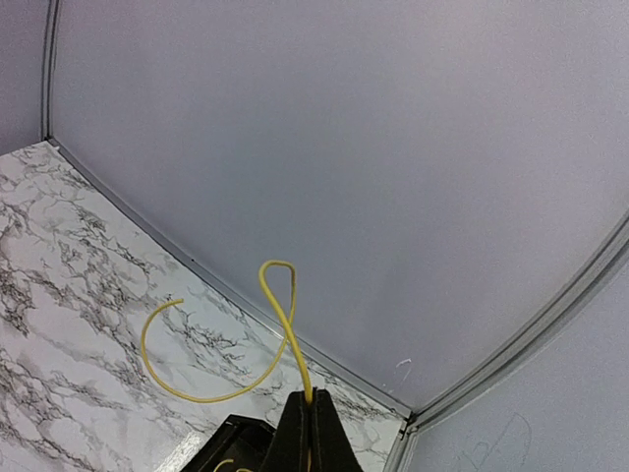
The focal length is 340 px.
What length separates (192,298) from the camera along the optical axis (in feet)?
1.88

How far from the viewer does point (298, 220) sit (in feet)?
1.65

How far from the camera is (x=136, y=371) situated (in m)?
0.43

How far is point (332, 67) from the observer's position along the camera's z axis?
38.9cm

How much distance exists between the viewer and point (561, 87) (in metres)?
0.28

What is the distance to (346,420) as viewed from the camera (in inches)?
19.37

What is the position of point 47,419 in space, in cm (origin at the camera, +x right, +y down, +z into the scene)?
(-34.5, 24.7, 31.1)

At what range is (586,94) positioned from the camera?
26.3 cm

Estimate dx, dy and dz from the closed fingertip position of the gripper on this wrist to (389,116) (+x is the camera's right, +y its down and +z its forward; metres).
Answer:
(0.099, -0.192, 0.291)

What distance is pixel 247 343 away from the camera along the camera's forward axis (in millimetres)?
546

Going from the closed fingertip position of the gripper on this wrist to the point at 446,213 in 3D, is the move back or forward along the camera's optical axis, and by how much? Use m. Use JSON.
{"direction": "forward", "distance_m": 0.306}

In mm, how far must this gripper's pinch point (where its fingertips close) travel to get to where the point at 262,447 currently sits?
367

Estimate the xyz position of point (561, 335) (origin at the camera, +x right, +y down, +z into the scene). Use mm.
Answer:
(331, 133, 339)

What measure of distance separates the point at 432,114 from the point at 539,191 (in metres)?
0.16

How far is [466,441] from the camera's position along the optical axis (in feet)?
1.28

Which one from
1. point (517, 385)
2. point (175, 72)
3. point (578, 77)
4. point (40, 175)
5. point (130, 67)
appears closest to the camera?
point (578, 77)

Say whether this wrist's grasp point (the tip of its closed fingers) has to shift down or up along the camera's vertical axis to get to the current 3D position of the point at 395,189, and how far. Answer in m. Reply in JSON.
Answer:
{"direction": "up", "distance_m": 0.108}

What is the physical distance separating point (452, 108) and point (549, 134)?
0.12 metres

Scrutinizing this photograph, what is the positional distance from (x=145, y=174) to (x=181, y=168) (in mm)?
112

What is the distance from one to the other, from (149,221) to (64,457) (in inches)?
19.51

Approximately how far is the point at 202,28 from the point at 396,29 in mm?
296

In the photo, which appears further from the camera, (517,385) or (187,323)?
(187,323)

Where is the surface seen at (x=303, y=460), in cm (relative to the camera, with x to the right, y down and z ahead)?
(-0.1, 5.0, 6.3)

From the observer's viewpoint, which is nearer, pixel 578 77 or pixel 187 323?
pixel 578 77

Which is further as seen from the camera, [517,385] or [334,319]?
[334,319]

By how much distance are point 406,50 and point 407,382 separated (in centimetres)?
51.3

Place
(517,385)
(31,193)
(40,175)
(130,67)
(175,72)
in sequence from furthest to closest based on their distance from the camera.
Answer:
(40,175) > (31,193) > (130,67) > (175,72) > (517,385)
